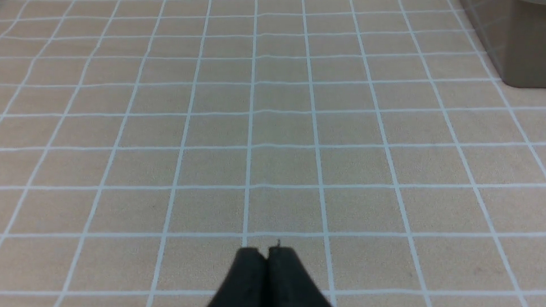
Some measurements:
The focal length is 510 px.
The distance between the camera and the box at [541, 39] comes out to 35.4cm.
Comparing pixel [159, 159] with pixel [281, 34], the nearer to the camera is pixel [159, 159].
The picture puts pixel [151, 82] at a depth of 40.0cm.
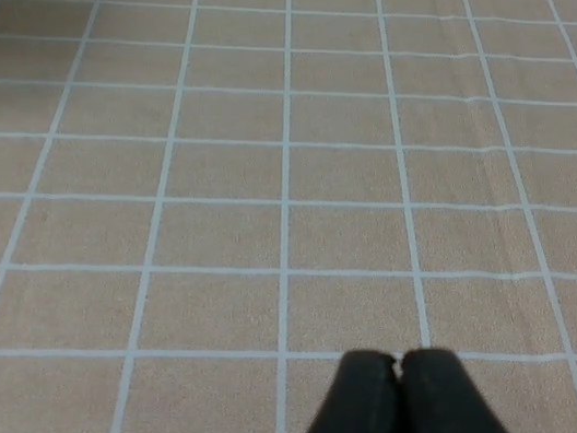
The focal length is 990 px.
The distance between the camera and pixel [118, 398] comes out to 31.0cm.
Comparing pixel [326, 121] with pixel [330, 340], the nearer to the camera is pixel [330, 340].
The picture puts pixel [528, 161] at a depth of 41.0cm.
